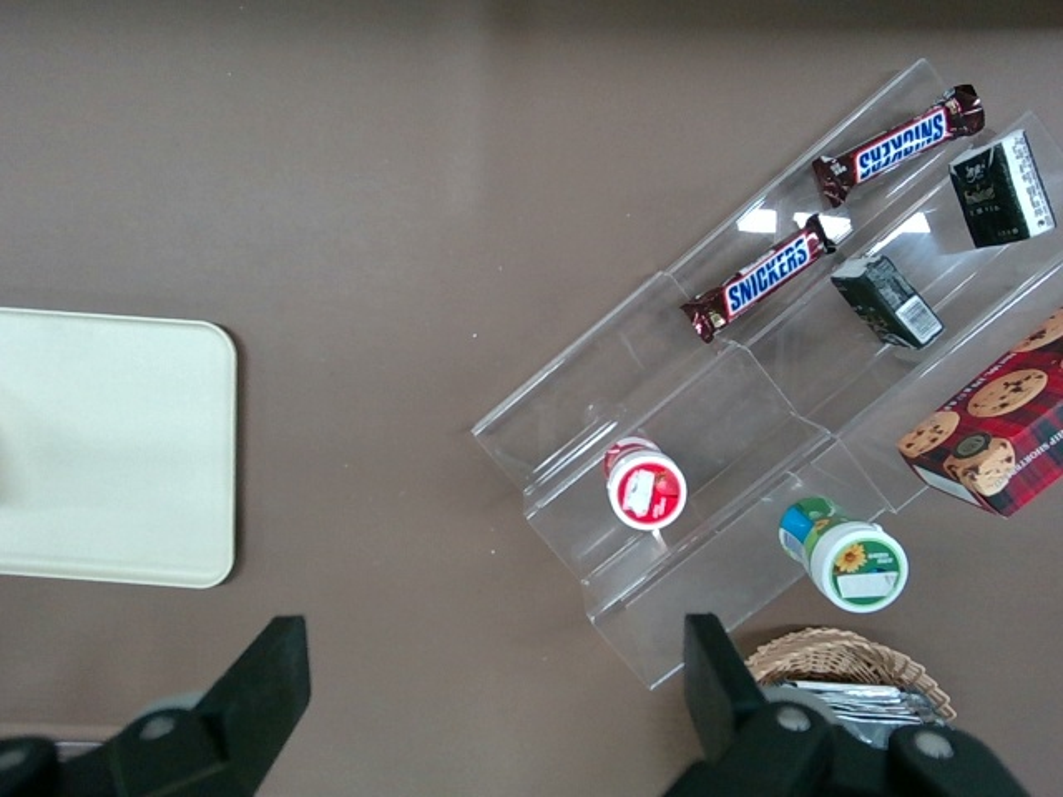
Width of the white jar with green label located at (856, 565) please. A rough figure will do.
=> 47 millimeters
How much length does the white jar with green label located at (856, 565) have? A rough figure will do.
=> 82 millimeters
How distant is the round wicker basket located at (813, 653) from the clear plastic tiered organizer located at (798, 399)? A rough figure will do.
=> 228 millimeters
